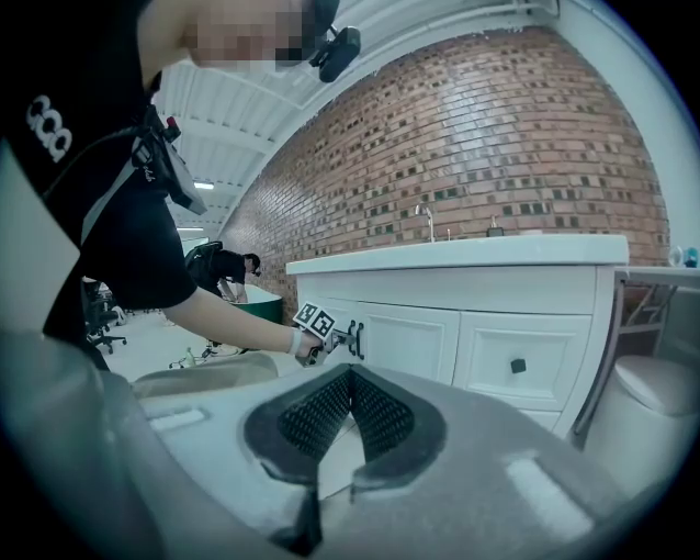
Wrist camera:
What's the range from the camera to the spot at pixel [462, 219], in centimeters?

67.3

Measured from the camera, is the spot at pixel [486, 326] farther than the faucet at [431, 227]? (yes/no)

no

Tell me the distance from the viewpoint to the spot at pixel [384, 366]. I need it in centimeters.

46.0

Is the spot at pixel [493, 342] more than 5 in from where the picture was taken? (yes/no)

yes

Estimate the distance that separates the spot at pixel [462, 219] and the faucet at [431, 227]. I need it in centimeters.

16.4

